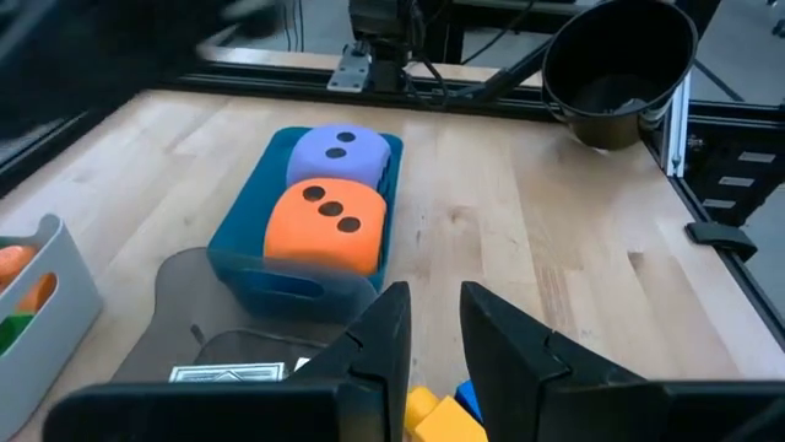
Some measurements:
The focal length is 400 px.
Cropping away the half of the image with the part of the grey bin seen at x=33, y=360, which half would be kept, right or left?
right
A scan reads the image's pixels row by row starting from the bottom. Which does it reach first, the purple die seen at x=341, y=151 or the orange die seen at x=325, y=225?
the orange die
